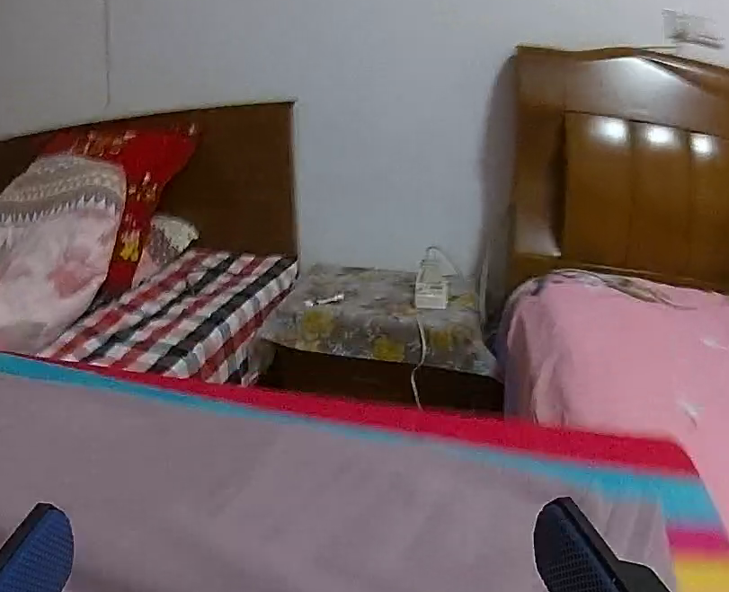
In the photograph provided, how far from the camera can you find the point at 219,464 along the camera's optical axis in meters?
0.380

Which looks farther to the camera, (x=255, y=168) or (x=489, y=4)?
(x=255, y=168)

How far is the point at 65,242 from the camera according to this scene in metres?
1.184

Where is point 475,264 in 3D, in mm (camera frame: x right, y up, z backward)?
(316, 92, -1567)

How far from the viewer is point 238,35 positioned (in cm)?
148.9

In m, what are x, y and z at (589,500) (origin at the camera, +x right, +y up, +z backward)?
(0.161, -0.138, -0.347)

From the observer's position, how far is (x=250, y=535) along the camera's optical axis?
12.12 inches

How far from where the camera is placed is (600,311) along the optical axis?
102.0 centimetres

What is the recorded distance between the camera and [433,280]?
4.546ft

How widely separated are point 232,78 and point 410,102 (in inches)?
20.82

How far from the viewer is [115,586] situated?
0.256 meters

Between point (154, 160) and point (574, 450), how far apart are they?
1.385 metres

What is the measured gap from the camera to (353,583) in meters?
0.276

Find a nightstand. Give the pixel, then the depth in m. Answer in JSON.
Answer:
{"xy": [375, 323], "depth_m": 1.243}

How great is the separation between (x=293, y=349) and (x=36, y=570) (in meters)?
1.185

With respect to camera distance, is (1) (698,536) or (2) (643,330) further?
(2) (643,330)

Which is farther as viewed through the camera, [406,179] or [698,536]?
[406,179]

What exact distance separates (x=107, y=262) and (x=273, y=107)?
2.129 feet
